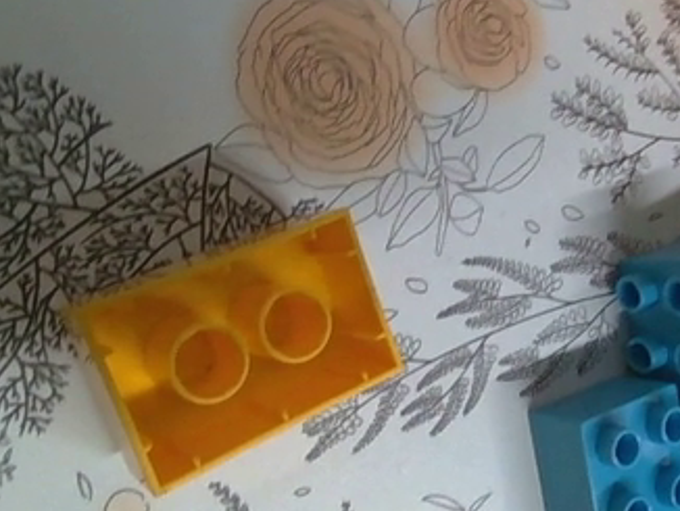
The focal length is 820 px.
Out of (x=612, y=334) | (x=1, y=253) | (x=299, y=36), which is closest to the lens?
(x=1, y=253)

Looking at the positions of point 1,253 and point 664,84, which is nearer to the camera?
point 1,253

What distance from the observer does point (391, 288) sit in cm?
17.5

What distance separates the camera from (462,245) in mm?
183

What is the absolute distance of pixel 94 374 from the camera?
15.0 centimetres

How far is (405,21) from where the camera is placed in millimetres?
177

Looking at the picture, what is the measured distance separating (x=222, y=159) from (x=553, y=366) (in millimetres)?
93

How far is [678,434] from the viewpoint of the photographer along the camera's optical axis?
0.180m

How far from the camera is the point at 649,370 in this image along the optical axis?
19.2 centimetres

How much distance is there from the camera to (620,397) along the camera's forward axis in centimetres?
18.4

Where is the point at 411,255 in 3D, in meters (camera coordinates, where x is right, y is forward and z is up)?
(0.016, 0.177, 0.000)

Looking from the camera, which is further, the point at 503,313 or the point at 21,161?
the point at 503,313

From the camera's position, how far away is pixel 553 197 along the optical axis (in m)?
0.194

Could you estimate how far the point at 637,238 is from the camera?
0.675ft

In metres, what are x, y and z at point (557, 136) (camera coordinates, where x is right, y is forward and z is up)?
(0.053, 0.195, 0.029)

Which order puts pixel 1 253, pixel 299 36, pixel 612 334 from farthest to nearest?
pixel 612 334 → pixel 299 36 → pixel 1 253

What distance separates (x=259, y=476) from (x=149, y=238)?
50mm

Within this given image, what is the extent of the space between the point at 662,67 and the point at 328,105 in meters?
0.100

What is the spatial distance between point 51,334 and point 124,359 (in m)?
0.020

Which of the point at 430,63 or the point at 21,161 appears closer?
the point at 21,161

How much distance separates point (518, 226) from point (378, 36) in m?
0.054

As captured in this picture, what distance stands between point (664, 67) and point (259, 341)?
139 mm

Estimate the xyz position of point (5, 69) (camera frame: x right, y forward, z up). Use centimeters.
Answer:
(-5.5, 14.5, 3.1)
